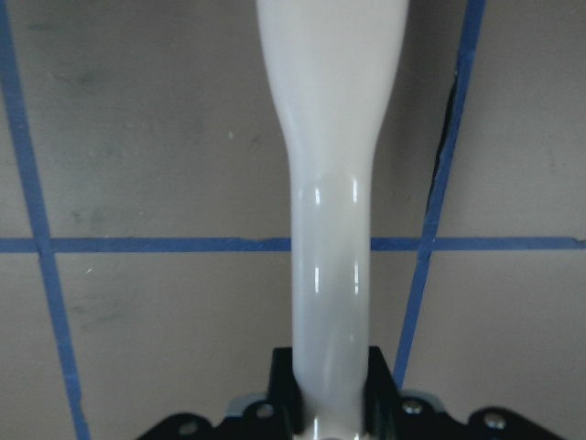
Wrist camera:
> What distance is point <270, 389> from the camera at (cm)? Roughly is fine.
13
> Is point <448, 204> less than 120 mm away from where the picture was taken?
No.
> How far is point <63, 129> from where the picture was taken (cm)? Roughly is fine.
23
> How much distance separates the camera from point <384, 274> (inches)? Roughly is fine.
11
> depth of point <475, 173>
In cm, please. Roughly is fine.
26
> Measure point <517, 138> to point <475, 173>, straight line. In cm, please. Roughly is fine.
3
